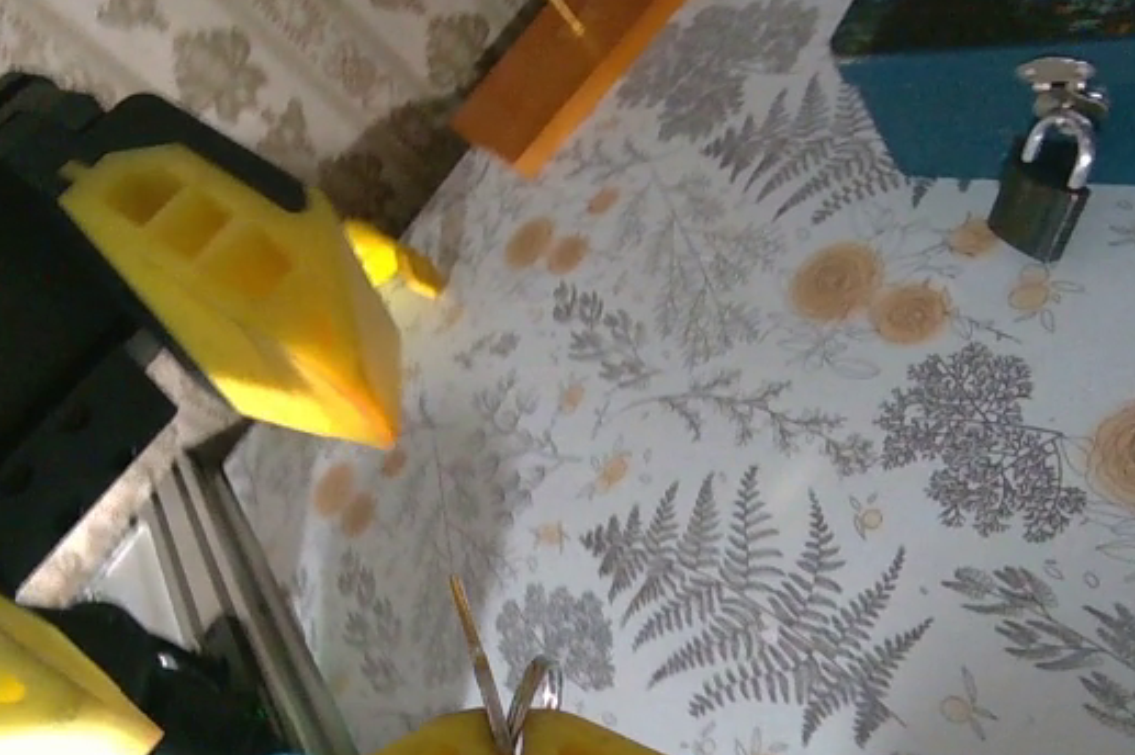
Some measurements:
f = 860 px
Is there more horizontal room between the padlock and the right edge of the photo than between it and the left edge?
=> No.
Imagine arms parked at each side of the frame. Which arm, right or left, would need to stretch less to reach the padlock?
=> Right.
